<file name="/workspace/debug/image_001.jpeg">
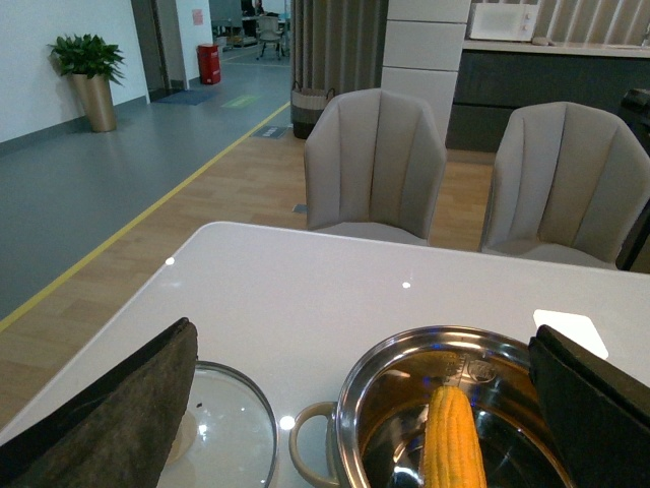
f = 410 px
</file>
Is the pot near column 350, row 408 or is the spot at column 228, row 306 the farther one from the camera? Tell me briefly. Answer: The spot at column 228, row 306 lies farther out.
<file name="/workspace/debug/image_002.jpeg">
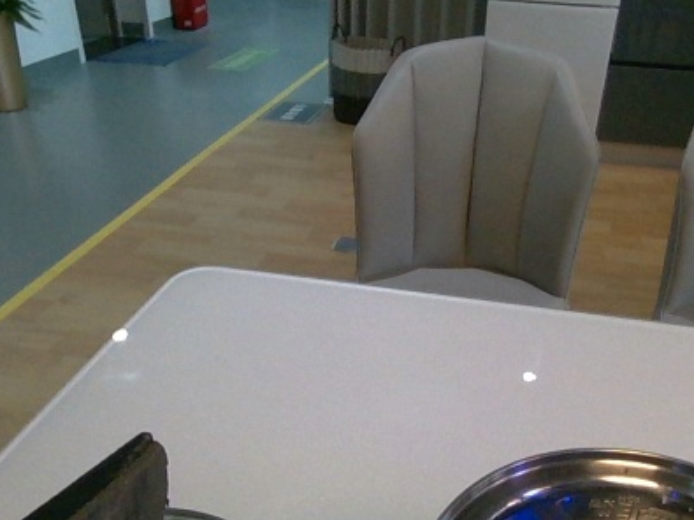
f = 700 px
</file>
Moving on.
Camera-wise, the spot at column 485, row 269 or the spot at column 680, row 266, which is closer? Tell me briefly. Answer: Closer: the spot at column 680, row 266
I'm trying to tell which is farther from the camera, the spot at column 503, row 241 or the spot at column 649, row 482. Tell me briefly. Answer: I'd go with the spot at column 503, row 241.
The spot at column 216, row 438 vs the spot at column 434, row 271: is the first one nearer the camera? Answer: Yes
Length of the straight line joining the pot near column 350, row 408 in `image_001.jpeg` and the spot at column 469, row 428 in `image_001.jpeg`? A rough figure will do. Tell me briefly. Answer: 9cm
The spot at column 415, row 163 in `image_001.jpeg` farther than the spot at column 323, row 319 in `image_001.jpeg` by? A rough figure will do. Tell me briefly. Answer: 68cm behind.
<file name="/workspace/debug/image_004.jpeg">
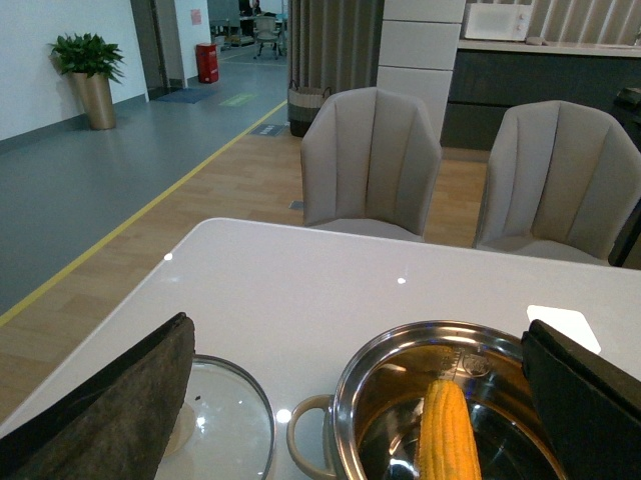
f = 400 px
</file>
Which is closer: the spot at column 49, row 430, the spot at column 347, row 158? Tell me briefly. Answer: The spot at column 49, row 430 is nearer the lens.
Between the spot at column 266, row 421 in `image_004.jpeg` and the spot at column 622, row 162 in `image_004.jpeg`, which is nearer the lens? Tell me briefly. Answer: The spot at column 266, row 421 in `image_004.jpeg` is nearer the lens.
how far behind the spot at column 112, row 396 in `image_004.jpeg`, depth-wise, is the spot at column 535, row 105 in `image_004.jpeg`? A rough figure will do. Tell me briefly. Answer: About 114cm further away.
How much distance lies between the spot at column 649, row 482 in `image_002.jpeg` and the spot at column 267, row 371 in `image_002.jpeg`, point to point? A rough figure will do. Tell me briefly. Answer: roughly 42cm
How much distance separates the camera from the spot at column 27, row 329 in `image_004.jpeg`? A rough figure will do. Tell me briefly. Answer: 166cm or so.
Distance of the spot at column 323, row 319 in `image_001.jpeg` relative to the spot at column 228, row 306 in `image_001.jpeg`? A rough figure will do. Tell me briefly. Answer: 16cm or so.
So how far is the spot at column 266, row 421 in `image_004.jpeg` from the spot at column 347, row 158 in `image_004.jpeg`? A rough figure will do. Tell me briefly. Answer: About 108cm.
